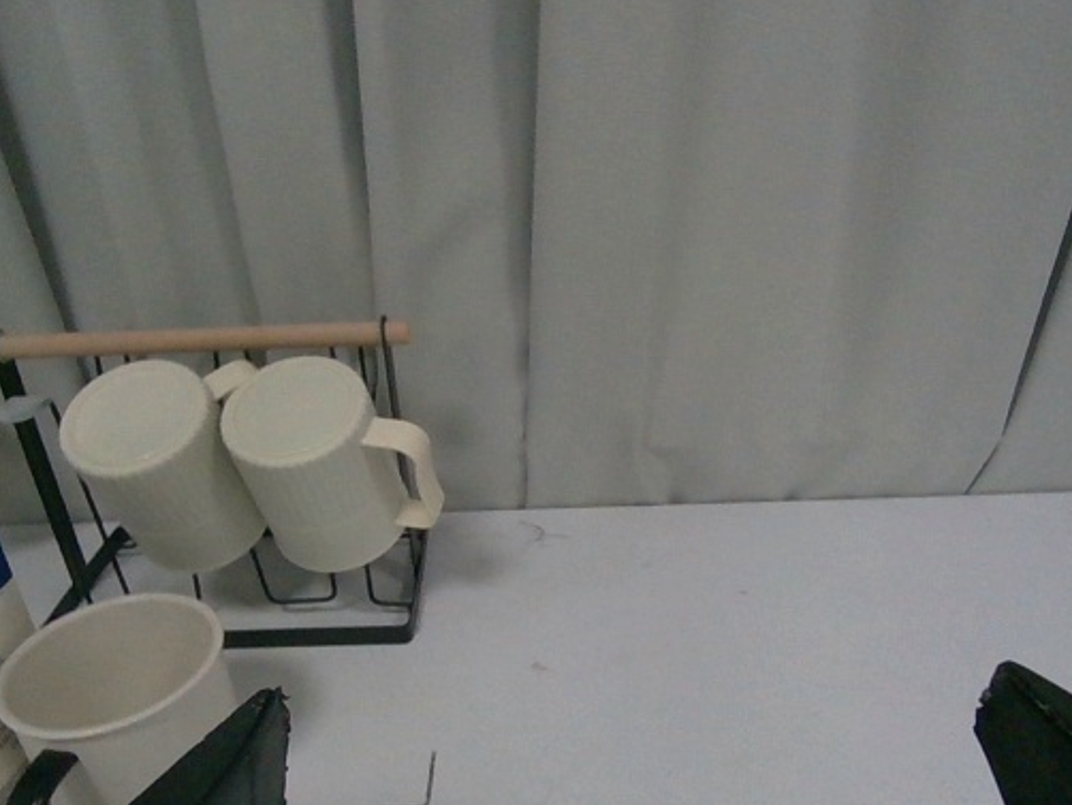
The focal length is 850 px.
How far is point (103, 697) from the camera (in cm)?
41.3
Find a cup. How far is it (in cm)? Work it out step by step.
Position in the image: (142, 428)
Opposite edges: (104, 376), (234, 558)
Size in the image = √((234 - 104)² + (558 - 376)²) = 224 px
True size ≈ 11.7 cm
Depth = focal length × true size / size in the image = 850 × 11.7 / 224 = 44.4 cm
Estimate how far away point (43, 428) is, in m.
0.524
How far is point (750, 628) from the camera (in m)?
0.519
